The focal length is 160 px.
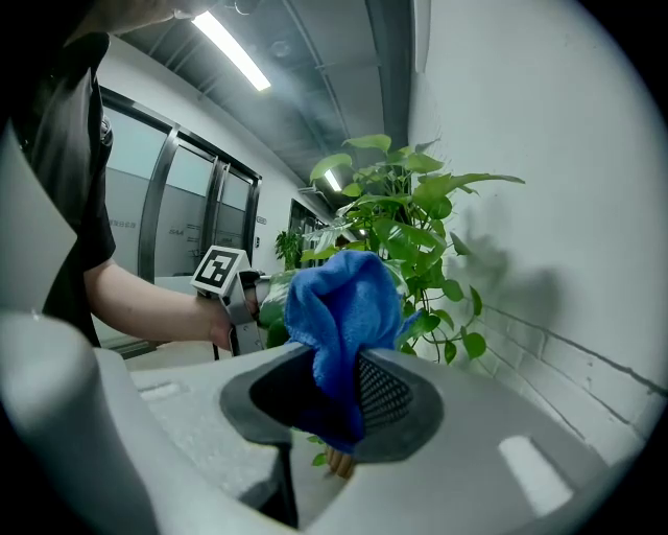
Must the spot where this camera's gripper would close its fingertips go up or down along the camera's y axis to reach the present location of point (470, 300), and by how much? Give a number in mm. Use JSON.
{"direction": "down", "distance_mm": 75}

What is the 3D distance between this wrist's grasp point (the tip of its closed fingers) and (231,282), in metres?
0.138

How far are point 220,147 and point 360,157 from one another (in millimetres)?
2294

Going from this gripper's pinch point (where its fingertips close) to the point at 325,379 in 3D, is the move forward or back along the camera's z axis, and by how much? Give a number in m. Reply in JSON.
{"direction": "back", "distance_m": 0.025}

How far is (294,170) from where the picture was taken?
11.621ft

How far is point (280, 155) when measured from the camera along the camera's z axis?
2897mm

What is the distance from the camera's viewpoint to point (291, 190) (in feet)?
11.943

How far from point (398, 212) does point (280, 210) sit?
11.142 ft

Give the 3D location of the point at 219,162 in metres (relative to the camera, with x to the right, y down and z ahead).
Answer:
(-1.756, -1.581, 1.796)

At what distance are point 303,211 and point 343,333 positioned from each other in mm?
4566

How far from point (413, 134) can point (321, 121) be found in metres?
1.481

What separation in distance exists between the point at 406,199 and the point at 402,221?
0.143 metres

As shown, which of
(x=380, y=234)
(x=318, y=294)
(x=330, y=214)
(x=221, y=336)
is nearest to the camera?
(x=318, y=294)

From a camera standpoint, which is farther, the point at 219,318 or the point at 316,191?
the point at 316,191

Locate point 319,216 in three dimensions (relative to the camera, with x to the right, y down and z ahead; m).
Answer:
(-0.552, -1.720, 5.219)

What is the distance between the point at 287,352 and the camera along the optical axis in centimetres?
7.8

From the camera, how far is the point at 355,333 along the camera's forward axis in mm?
93

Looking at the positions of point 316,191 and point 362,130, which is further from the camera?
point 316,191

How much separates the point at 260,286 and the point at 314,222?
506.8 cm

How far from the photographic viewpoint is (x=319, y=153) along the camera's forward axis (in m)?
2.846

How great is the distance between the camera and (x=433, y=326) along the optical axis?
0.327m

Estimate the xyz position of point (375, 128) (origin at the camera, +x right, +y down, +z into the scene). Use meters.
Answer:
(0.547, -1.946, 1.746)

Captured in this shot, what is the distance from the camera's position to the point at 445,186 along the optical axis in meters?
0.237

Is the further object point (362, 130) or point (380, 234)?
point (362, 130)

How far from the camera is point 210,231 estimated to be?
1.886 metres

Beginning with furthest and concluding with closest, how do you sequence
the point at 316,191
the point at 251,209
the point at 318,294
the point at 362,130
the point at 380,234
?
the point at 316,191
the point at 251,209
the point at 362,130
the point at 380,234
the point at 318,294

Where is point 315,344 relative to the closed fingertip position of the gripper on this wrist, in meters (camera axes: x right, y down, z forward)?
(-0.005, -0.008, -0.020)
